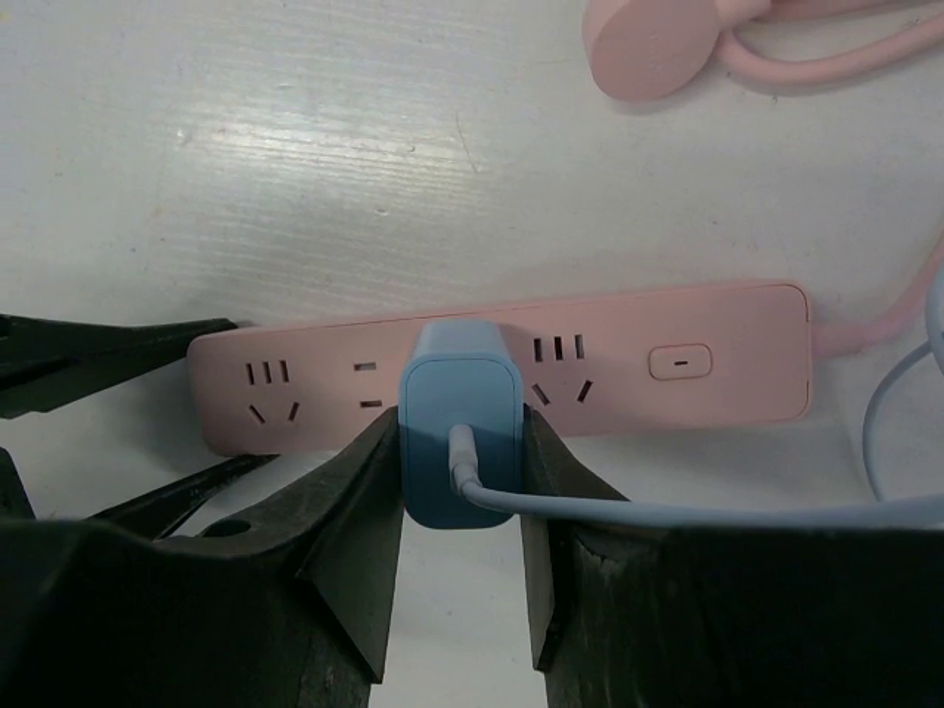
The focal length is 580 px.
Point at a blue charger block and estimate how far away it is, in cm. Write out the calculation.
Location: (460, 375)
Edge pixels: (400, 424), (522, 424)
Size in the image = 522 - 400 = 122 px
Real size: about 2.8 cm
Distance = focal length * real size / size in the image = 580 * 2.8 / 122 = 13.3 cm
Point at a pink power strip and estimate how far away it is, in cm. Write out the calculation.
Location: (710, 354)
Edge pixels: (194, 395), (811, 348)
Size in the image = sqrt((811 - 194)^2 + (395 - 348)^2) = 619 px
Real size: about 20.3 cm
Distance = focal length * real size / size in the image = 580 * 20.3 / 619 = 19.0 cm
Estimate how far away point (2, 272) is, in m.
0.24
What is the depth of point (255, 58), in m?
0.21
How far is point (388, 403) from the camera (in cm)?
18.9
